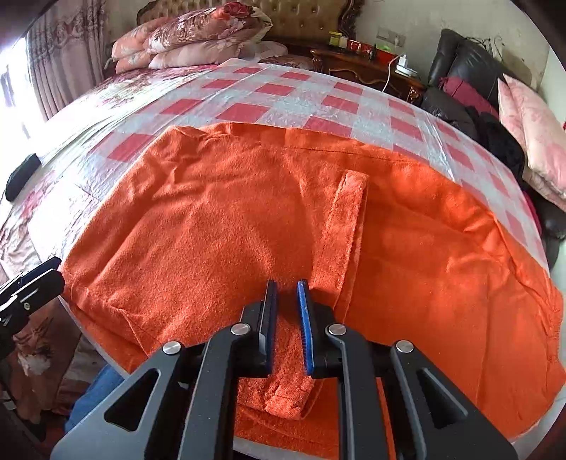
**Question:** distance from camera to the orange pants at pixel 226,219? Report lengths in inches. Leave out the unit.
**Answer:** 5.9

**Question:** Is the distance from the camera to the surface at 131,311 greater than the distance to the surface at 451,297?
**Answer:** no

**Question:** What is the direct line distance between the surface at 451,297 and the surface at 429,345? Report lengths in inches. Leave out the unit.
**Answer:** 1.8

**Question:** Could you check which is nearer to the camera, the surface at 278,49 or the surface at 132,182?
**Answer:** surface at 132,182

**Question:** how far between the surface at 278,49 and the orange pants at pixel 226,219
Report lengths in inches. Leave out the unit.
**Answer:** 57.4

